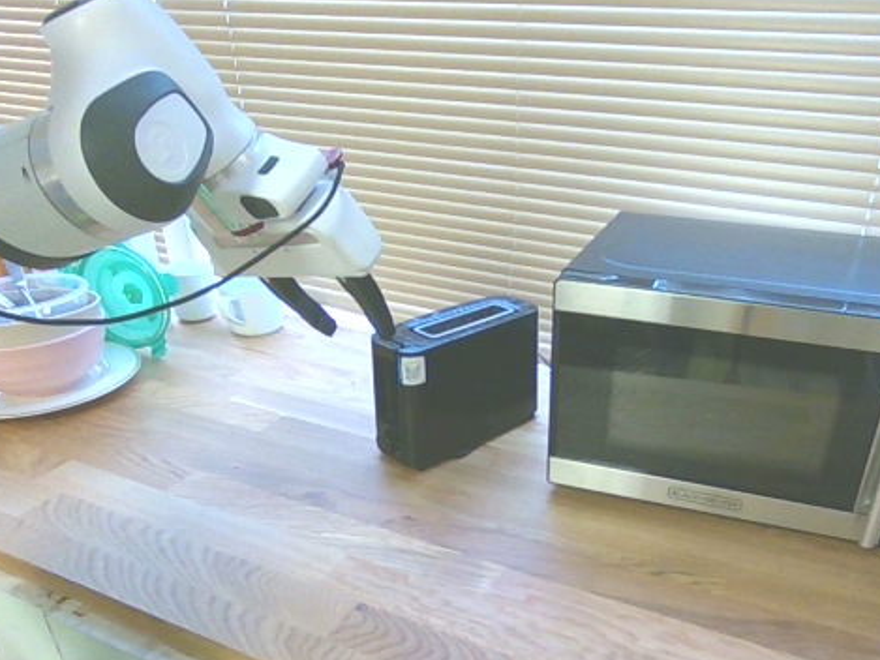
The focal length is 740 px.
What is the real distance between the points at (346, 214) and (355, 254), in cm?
3.2
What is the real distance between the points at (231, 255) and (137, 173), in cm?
22.6
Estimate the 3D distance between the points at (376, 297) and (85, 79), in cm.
28.3
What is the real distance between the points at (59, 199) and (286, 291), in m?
0.255
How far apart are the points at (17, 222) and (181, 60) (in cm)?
16.1
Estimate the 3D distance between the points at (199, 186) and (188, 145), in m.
0.027
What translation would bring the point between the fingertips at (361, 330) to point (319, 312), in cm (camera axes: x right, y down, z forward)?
-4.4, -2.0, 0.4
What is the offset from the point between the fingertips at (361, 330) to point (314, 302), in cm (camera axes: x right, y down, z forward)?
-4.7, -2.8, -0.3
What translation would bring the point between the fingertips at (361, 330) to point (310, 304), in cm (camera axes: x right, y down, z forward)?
-5.0, -2.6, -0.7
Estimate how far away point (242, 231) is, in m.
0.631
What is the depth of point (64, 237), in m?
0.517
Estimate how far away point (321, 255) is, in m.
0.636
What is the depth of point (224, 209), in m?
0.595
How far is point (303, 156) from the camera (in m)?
0.584
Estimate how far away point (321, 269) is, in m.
0.655
